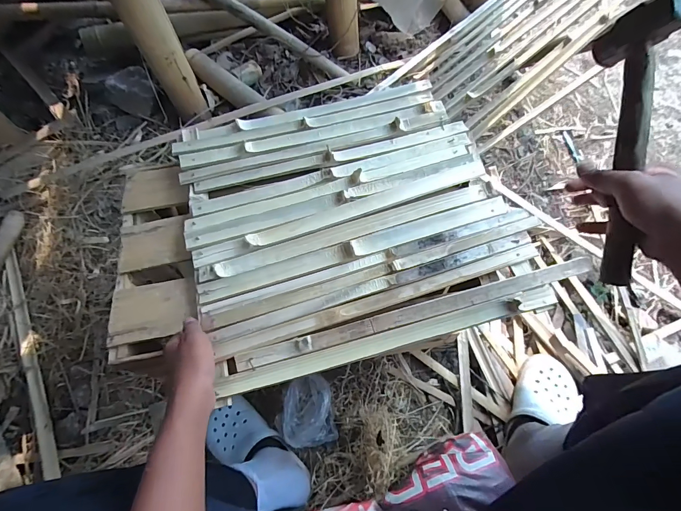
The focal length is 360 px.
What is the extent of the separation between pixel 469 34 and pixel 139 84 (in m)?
1.008

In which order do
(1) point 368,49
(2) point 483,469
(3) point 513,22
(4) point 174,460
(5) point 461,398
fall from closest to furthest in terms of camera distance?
(4) point 174,460, (2) point 483,469, (5) point 461,398, (3) point 513,22, (1) point 368,49

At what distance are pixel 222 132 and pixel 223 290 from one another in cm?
32.9

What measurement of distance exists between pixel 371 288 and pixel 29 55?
144.3cm

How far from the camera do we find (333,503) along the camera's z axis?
0.653 meters

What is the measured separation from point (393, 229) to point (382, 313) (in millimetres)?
136

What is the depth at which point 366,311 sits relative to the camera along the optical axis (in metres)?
0.514

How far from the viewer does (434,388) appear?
801 millimetres

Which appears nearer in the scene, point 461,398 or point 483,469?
point 483,469

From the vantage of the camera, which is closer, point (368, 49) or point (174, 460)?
point (174, 460)

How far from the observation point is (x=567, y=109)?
113.2cm

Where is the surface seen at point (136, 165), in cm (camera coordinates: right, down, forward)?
(-57.9, -25.6, 101.3)

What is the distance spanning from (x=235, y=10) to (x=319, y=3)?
26.3 cm

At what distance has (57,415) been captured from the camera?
0.757 metres

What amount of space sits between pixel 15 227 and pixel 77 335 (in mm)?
345

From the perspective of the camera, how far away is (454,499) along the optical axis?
1.654 ft

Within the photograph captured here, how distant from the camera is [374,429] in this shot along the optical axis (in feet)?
2.306

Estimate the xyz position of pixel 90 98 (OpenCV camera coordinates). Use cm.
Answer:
(-81.9, -51.3, 116.5)

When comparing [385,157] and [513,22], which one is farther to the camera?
[513,22]

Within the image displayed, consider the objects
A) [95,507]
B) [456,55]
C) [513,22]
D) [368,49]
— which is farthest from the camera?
[368,49]

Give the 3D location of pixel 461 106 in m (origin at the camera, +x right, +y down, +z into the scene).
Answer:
(0.356, -0.436, 1.044)

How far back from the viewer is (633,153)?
1.167ft

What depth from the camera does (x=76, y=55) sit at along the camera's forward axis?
4.142ft
